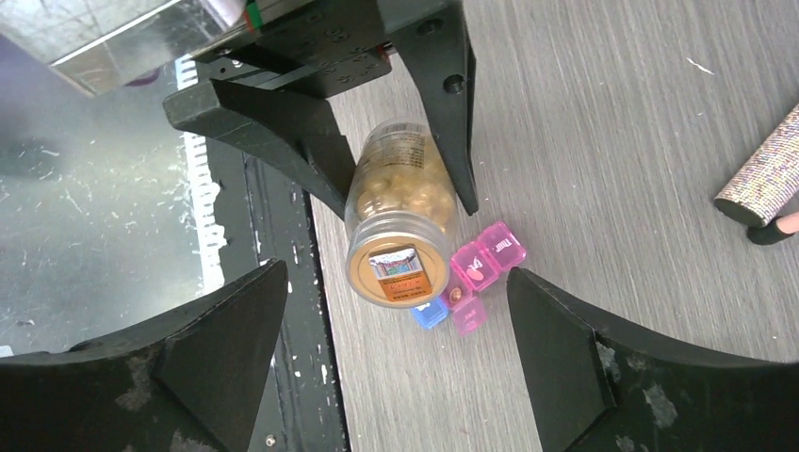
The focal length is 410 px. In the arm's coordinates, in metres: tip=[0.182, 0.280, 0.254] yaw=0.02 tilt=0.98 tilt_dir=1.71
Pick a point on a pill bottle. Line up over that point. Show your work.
Pill bottle: pixel (400, 214)
Where the gripper would land: (395, 273)
Error right in the picture ≈ 0.002 m
Error up in the picture ≈ 0.022 m
Picture right, in the arm's axes = (cos(yaw), sin(yaw)) = (cos(0.02), sin(0.02)) = (1.000, 0.020)
Picture up, in the arm's axes = (-sin(yaw), cos(yaw)) = (-0.020, 1.000)
Move = error right * picture right + error up * picture up = 0.002 * (1.000, 0.020) + 0.022 * (-0.020, 1.000) = (0.002, 0.022) m
Goal = tip + move = (0.182, 0.280) + (0.002, 0.022) = (0.184, 0.302) m
Length of the move = sqrt(0.002^2 + 0.022^2) = 0.022 m
Lined up before the move (within 0.02 m)? 0.022 >= 0.02, so no
